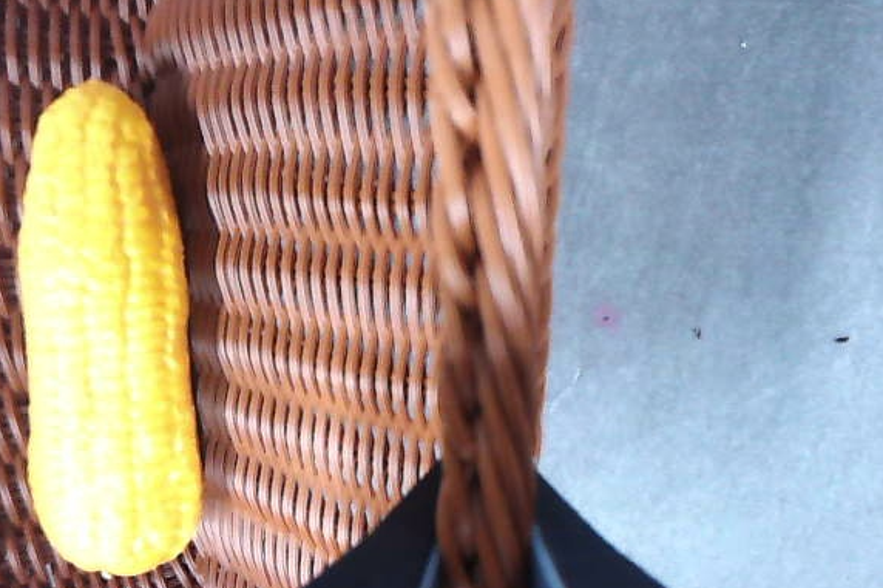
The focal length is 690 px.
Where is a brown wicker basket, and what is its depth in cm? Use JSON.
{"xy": [304, 93], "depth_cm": 18.0}
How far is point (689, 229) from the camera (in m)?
0.28
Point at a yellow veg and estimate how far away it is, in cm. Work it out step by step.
Location: (102, 284)
Endpoints: (85, 84), (121, 575)
Span in pixels = √((121 − 85)² + (575 − 84)²) = 492 px
Physical span ≈ 14.2 cm
Distance = focal length × physical span ÷ span in pixels = 690 × 14.2 ÷ 492 = 19.9 cm
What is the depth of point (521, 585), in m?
0.09
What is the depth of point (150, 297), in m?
0.20
